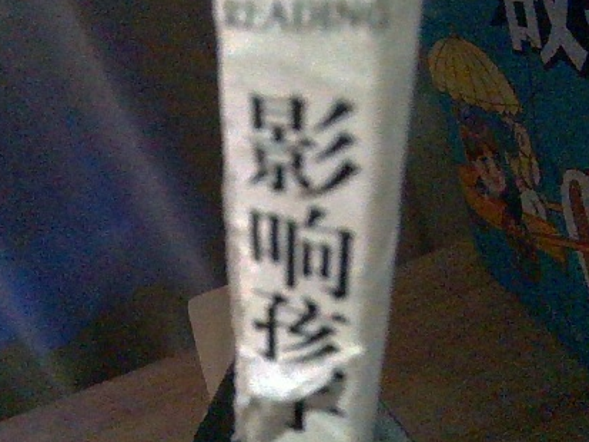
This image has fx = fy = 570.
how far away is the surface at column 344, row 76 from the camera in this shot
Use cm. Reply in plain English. 4.1 cm or so.
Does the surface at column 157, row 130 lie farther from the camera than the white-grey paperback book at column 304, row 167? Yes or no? Yes
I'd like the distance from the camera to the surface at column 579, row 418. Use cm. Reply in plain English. Roughly 20.3 cm from the viewpoint.
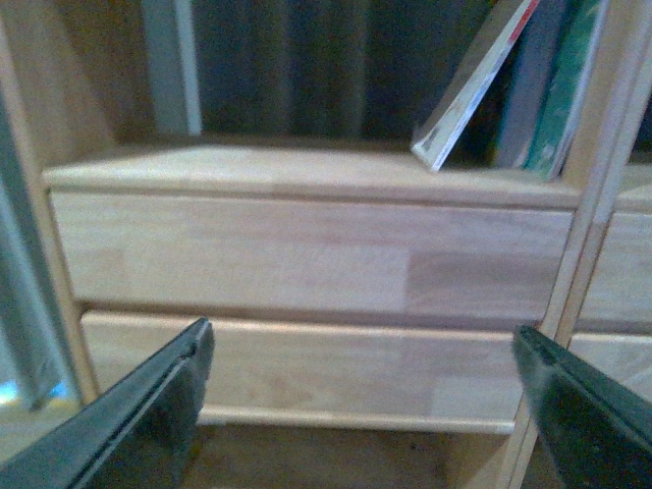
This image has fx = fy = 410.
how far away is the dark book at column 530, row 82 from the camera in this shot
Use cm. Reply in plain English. 44.8 cm or so.
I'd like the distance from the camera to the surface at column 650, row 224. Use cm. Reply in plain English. Roughly 41.2 cm from the viewpoint.
